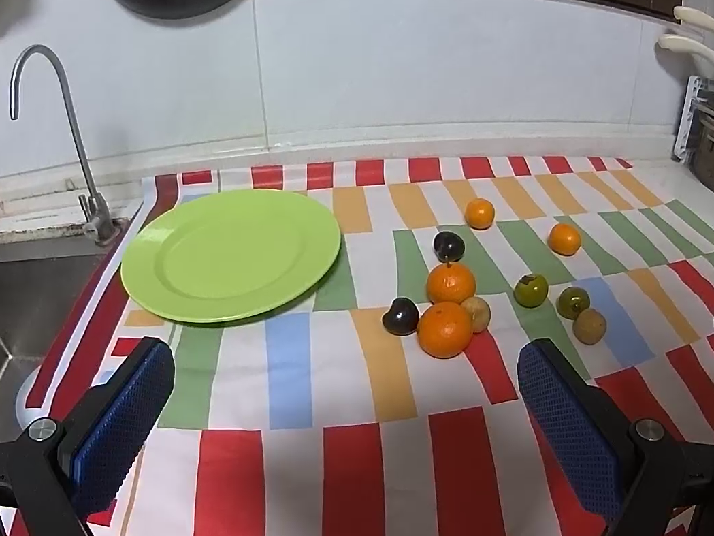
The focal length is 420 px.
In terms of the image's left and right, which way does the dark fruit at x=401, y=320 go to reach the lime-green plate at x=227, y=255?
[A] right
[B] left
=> B
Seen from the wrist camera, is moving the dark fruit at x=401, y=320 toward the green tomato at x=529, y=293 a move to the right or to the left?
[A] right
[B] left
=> A
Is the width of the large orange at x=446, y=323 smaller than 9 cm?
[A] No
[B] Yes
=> B
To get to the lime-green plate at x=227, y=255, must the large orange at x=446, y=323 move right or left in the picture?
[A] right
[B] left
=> B
